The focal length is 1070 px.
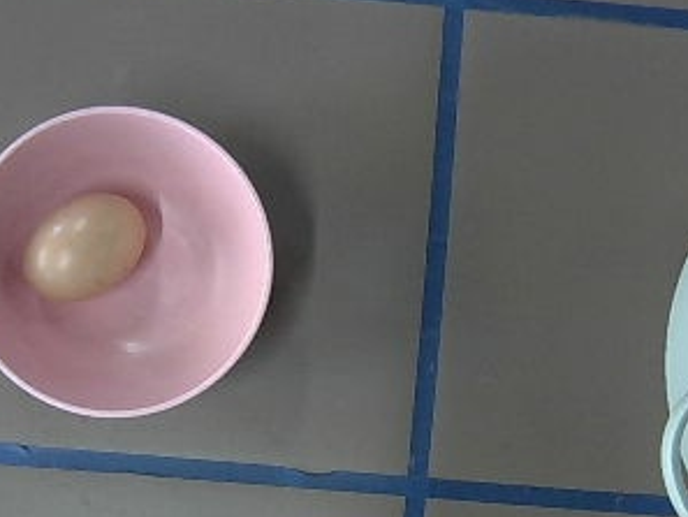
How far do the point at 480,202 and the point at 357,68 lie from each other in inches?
3.48

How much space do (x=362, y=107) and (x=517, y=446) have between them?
0.181 m

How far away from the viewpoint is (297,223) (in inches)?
20.71

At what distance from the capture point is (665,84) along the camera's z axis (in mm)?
529

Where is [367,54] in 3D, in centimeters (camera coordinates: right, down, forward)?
(1.2, -9.8, 53.4)

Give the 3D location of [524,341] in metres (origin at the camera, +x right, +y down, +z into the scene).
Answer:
(0.088, 0.040, 0.517)

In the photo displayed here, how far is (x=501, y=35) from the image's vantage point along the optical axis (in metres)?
0.534

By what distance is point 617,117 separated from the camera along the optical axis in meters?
0.528

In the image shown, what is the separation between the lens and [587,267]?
1.707ft

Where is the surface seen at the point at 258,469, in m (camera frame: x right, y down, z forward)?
(-0.042, 0.102, 0.512)

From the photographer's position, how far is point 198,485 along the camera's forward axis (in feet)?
1.683

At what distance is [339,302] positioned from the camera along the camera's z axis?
0.521 m

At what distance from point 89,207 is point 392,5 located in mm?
175

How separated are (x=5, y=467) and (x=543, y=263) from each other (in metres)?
0.278

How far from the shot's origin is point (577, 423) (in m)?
0.512

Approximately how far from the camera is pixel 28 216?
1.643ft

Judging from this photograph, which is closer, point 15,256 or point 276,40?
point 15,256

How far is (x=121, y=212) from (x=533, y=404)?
0.215 m

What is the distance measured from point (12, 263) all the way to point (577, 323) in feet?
0.876
